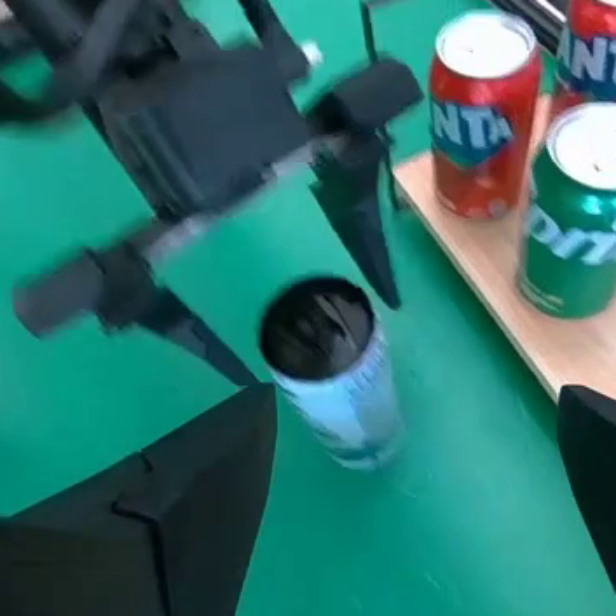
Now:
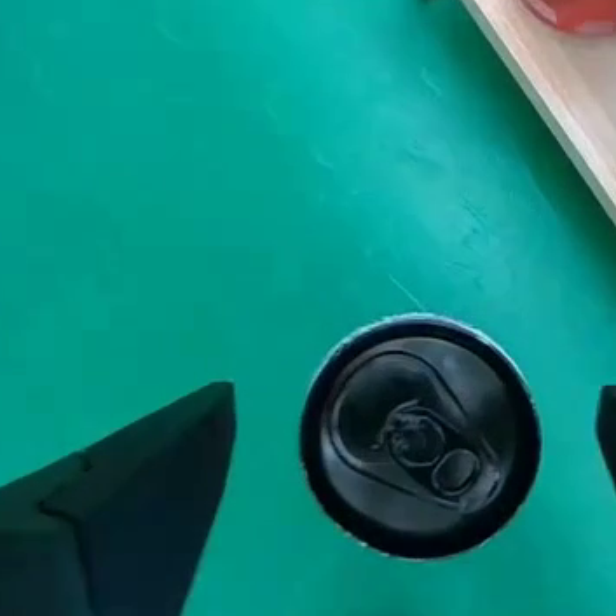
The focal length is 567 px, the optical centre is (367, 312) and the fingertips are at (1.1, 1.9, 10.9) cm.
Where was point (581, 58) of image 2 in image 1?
[477, 233]
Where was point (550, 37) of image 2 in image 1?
[458, 221]
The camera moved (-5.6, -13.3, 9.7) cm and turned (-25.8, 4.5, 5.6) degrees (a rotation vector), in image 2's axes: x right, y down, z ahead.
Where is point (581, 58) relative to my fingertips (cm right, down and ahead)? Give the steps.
Match in image 1: (477, 233)
Lens distortion: small
Without the rotation = (477, 233) rotated by (25.8, -4.5, -5.6) degrees = (424, -74)
Parallax in x = 424 - 581 = -157 px
Pixels from centre = 424 - 367 = 57 px
Depth = (focal length × move right - pixels from centre × move ahead) / parallax = (567 × (-5.6) - 57 × 9.7) / (-157) = (-3175.2 - 552.9) / (-157) = -3728.1 / (-157) = 23.7 cm
Right of the camera ≈ 9.1 cm
Down from the camera ≈ -10.8 cm
From the fingertips = (right, down, depth) - fingertips = (9.1, -10.8, 23.7) - (1.1, 1.9, 10.9) = (8.0, -12.7, 12.8) cm
If I closed now, would that point be between the fingertips? no
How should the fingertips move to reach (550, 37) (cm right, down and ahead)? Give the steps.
Match in image 1: (458, 221)
Lens distortion: small
Without the rotation = (458, 221) rotated by (25.8, -4.5, -5.6) degrees = (401, -90)
Parallax in x = 401 - 550 = -149 px
Pixels from centre = 401 - 367 = 34 px
Depth = (focal length × move right - pixels from centre × move ahead) / parallax = (567 × (-5.6) - 34 × 9.7) / (-149) = (-3175.2 - 329.8) / (-149) = -3505 / (-149) = 23.5 cm
Right of the camera ≈ 7.7 cm
Down from the camera ≈ -11.6 cm
From the fingertips = (right, down, depth) - fingertips = (7.7, -11.6, 23.5) - (1.1, 1.9, 10.9) = (6.6, -13.5, 12.6) cm
If I closed now, would that point be between the fingertips? no
